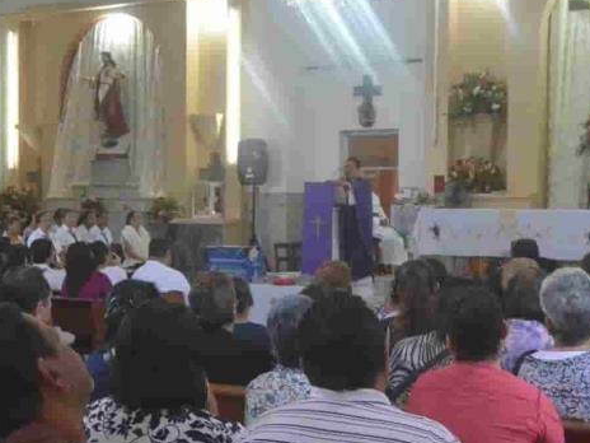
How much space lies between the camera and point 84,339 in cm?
705

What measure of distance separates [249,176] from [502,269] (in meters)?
9.32

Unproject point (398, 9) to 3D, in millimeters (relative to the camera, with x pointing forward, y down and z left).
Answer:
(14413, -2530, -1227)

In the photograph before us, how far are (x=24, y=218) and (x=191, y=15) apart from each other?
11.8 feet

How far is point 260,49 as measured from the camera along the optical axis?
15.5m

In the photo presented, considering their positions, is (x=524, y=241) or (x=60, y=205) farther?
(x=60, y=205)

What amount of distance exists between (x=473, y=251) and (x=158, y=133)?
6263 mm

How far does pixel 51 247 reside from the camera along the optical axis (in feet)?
26.8

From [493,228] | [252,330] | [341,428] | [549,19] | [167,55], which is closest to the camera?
[341,428]

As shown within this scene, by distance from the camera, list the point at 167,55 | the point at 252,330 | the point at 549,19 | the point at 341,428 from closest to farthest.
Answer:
the point at 341,428 → the point at 252,330 → the point at 549,19 → the point at 167,55

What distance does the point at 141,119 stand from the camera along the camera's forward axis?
16.6m

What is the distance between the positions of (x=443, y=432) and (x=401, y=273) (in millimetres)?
2408

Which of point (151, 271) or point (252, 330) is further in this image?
point (151, 271)

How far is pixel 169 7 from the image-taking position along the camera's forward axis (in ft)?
52.9

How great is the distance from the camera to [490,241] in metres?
11.6

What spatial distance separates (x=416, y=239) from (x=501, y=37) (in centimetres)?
326

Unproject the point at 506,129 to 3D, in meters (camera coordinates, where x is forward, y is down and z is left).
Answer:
(13.80, -1.05, -2.40)

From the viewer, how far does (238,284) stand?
15.5 feet

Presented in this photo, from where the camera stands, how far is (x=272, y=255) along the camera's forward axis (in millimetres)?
15213

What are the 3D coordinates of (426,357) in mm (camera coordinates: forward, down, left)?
(3968, 450, -434)

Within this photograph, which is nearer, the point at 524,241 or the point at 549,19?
the point at 524,241

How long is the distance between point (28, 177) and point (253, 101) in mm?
3973

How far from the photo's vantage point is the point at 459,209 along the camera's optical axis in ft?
39.6
